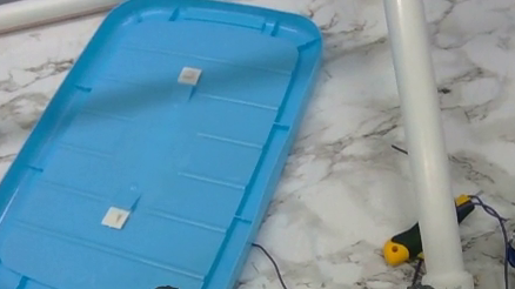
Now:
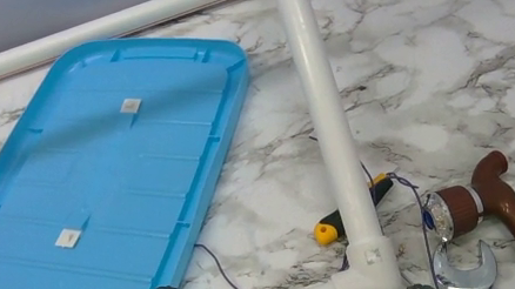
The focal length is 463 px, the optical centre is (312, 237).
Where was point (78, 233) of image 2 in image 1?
[126, 213]
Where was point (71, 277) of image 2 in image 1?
[117, 261]
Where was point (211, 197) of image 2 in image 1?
[272, 193]
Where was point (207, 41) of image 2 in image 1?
[277, 12]
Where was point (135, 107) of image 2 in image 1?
[195, 78]
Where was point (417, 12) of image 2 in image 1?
[514, 10]
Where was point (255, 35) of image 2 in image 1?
[331, 12]
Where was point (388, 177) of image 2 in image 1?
[470, 201]
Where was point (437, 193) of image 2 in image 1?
out of view
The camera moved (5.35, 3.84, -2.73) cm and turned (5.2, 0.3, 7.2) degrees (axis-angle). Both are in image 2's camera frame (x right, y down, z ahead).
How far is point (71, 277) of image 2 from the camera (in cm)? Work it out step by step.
Same point in image 1: (117, 261)
Lens distortion: small
Without the rotation = (117, 261) rotated by (-5.2, -0.3, -7.2) degrees = (119, 328)
Parallax in y = 328 - 277 = 51 px
Pixels from centre = 328 - 237 = 91 px
Depth = (focal length * move down - pixels from centre * move ahead) / parallax = (463 * 3.84 - 91 * (-2.73)) / 51 = (1777.92 - (-248.43)) / 51 = 2026.35 / 51 = 39.7 cm
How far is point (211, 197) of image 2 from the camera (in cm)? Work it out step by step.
Same point in image 1: (272, 193)
Lens distortion: small
Without the rotation = (272, 193) rotated by (-5.2, -0.3, -7.2) degrees = (267, 241)
Parallax in x = 267 - 211 = 56 px
Pixels from centre = 267 - 312 = -45 px
Depth = (focal length * move right - pixels from centre * move ahead) / parallax = (463 * 5.35 - (-45) * (-2.73)) / 56 = (2477.05 - 122.85) / 56 = 2354.2 / 56 = 42.0 cm
